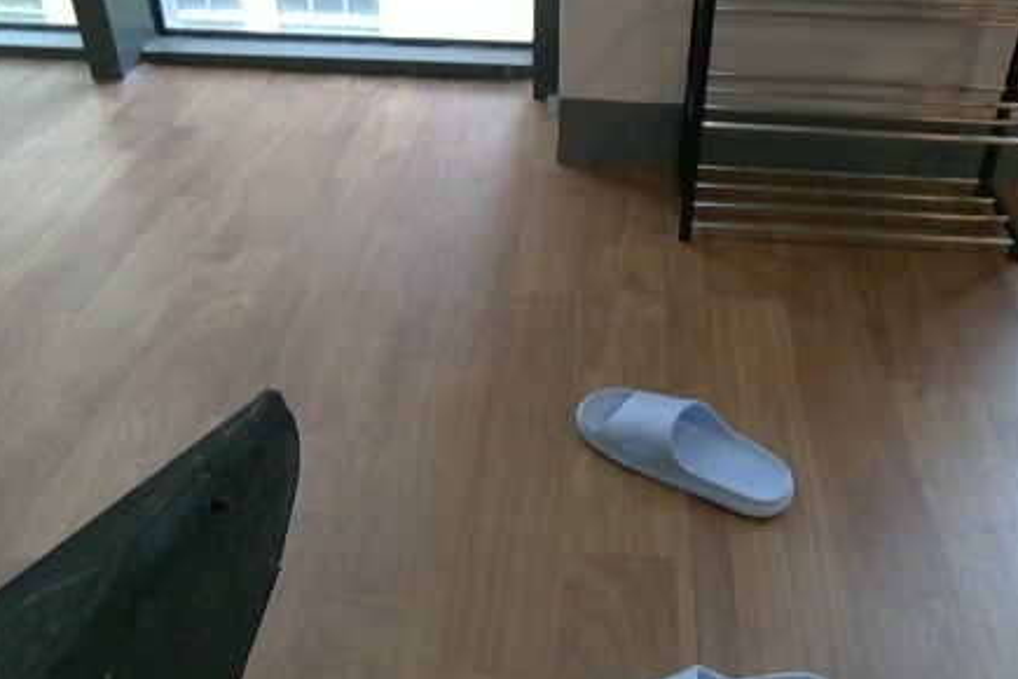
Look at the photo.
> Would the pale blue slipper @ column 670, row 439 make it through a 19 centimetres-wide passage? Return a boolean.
True
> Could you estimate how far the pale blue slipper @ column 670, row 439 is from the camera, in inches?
Approximately 32.4 inches.
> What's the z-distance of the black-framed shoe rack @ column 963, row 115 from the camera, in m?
Approximately 1.292 metres.
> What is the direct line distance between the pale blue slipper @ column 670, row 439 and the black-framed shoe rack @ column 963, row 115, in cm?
Approximately 73.3 centimetres.
